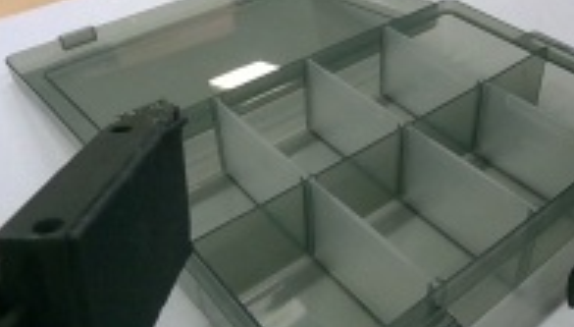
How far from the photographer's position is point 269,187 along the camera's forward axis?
10.16 inches

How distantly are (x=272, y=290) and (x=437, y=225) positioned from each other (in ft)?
0.234

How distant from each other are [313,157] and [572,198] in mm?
121

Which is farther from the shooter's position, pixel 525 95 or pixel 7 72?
pixel 7 72

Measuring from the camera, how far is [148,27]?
0.396 metres

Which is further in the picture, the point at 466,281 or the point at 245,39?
the point at 245,39

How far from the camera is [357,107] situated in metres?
0.271

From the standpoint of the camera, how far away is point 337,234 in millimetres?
227

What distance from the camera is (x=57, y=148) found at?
31.4 centimetres

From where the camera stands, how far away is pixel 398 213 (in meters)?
0.267

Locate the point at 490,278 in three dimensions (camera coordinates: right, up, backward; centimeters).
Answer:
(6.7, -3.7, -20.7)

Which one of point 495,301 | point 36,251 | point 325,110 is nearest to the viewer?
point 36,251

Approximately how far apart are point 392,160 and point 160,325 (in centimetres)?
10.5

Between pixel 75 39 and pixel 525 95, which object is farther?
pixel 75 39

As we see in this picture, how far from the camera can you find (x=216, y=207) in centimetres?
27.8

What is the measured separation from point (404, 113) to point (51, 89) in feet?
0.602

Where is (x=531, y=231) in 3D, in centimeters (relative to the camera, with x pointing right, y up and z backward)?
(8.2, -2.3, -20.8)

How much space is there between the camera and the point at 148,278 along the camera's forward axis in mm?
89

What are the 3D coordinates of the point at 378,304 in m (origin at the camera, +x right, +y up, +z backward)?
(0.033, -0.049, -0.226)

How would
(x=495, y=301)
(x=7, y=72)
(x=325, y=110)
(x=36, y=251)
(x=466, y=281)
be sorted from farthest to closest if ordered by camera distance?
1. (x=7, y=72)
2. (x=325, y=110)
3. (x=495, y=301)
4. (x=466, y=281)
5. (x=36, y=251)

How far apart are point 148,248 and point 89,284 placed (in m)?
0.017

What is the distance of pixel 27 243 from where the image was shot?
0.069 m

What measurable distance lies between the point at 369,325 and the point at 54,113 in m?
0.191
